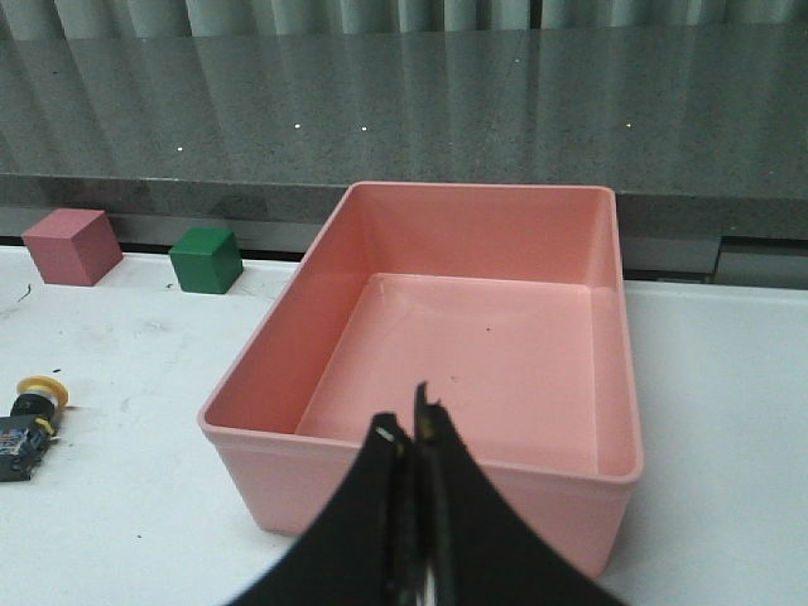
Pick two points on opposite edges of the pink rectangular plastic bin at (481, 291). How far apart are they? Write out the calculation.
True size ~ 23.4 cm
Edge pixels: (256, 334), (632, 386)
Apparent size = sqrt((632 - 256)**2 + (386 - 334)**2) = 380 px
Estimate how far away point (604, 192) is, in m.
0.536
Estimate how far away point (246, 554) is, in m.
0.391
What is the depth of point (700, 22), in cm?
102.4
